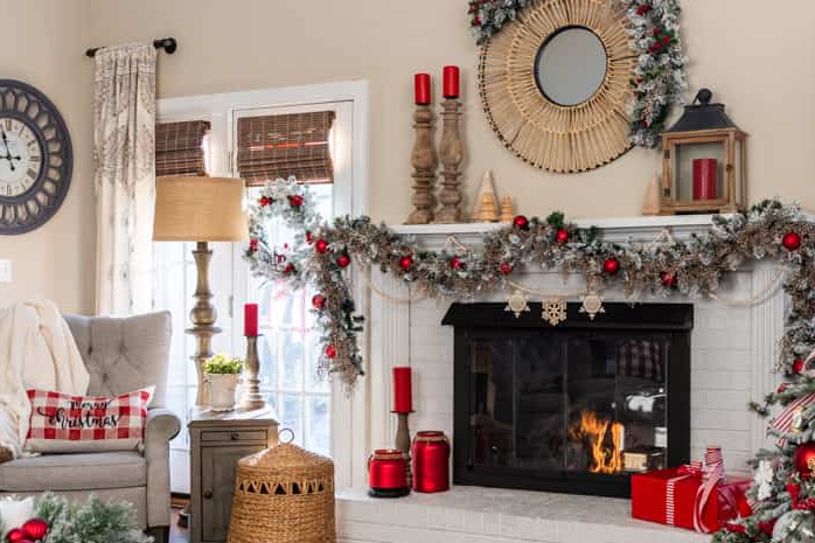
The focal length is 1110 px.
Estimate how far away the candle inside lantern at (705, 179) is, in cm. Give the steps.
Edge pixels: (705, 157), (705, 200)
Physical size ≈ 16.7 cm
Size in pixels = 200 − 157 = 43 px
Distance = focal length × physical size ÷ size in pixels = 1110 × 16.7 ÷ 43 = 431.1 cm
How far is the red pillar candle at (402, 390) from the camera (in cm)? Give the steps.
Edge pixels: (402, 366), (402, 414)
Physical size ≈ 20.6 cm
Size in pixels = 414 − 366 = 48 px
Distance = focal length × physical size ÷ size in pixels = 1110 × 20.6 ÷ 48 = 476.4 cm
